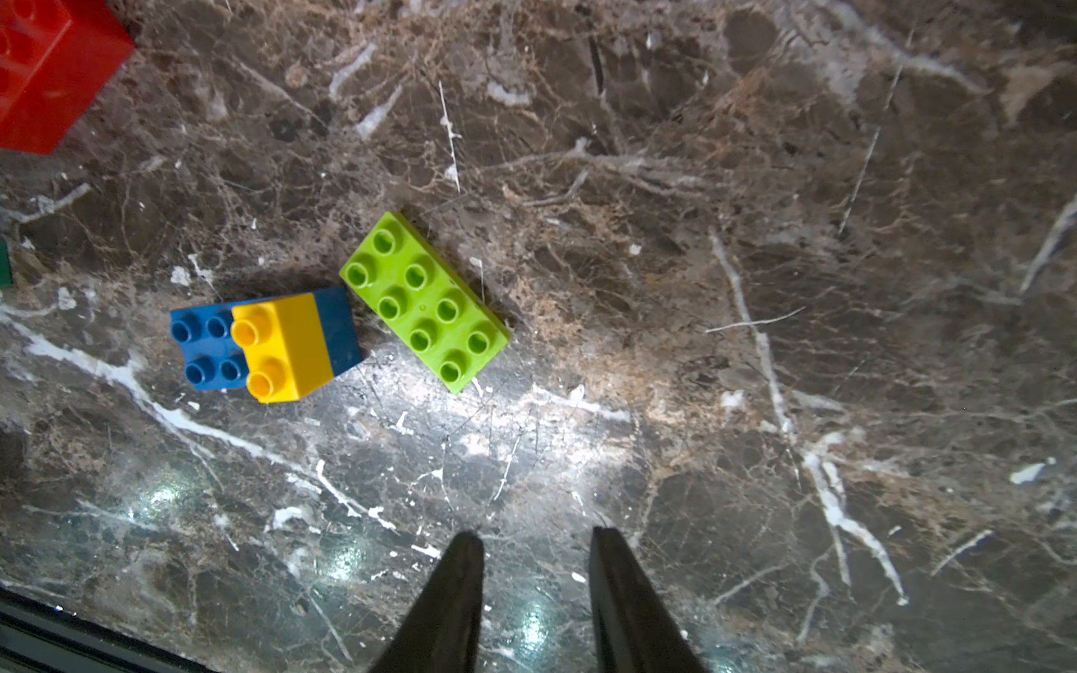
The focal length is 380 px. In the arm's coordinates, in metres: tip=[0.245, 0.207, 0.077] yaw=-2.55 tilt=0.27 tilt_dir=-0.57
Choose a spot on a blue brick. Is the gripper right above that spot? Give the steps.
Blue brick: at (204, 349)
Spot straight below the gripper: (556, 424)
Offset right in the picture ≈ -0.139 m
Offset up in the picture ≈ 0.032 m
Picture right, in the arm's axes = (cos(yaw), sin(yaw)) = (cos(-2.55), sin(-2.55)) = (-0.830, -0.558)
Picture up, in the arm's axes = (-sin(yaw), cos(yaw)) = (0.558, -0.830)
Move = offset right × picture right + offset up × picture up = -0.139 × (-0.830, -0.558) + 0.032 × (0.558, -0.830) = (0.133, 0.051) m
New position = tip + move = (0.245, 0.207) + (0.133, 0.051) = (0.378, 0.258) m
Length of the move = √(0.133² + 0.051²) = 0.142 m
Lined up (within 0.02 m)? 0.142 ≥ 0.02, so no
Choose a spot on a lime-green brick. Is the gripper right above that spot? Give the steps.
Lime-green brick: at (422, 299)
Spot straight below the gripper: (556, 424)
Offset right in the picture ≈ -0.053 m
Offset up in the picture ≈ 0.051 m
Picture right, in the arm's axes = (cos(yaw), sin(yaw)) = (cos(-2.55), sin(-2.55)) = (-0.830, -0.558)
Picture up, in the arm's axes = (-sin(yaw), cos(yaw)) = (0.558, -0.830)
Move = offset right × picture right + offset up × picture up = -0.053 × (-0.830, -0.558) + 0.051 × (0.558, -0.830) = (0.072, -0.013) m
New position = tip + move = (0.245, 0.207) + (0.072, -0.013) = (0.317, 0.194) m
Length of the move = √(0.072² + (-0.013)²) = 0.073 m
Lined up (within 0.02 m)? 0.073 ≥ 0.02, so no
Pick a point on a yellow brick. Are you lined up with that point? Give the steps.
Yellow brick: at (285, 344)
Spot straight below the gripper: (556, 424)
Offset right in the picture ≈ -0.088 m
Offset up in the picture ≈ 0.040 m
Picture right, in the arm's axes = (cos(yaw), sin(yaw)) = (cos(-2.55), sin(-2.55)) = (-0.830, -0.558)
Picture up, in the arm's axes = (-sin(yaw), cos(yaw)) = (0.558, -0.830)
Move = offset right × picture right + offset up × picture up = -0.088 × (-0.830, -0.558) + 0.040 × (0.558, -0.830) = (0.095, 0.016) m
New position = tip + move = (0.245, 0.207) + (0.095, 0.016) = (0.340, 0.223) m
Length of the move = √(0.095² + 0.016²) = 0.096 m
Lined up (within 0.02 m)? 0.096 ≥ 0.02, so no
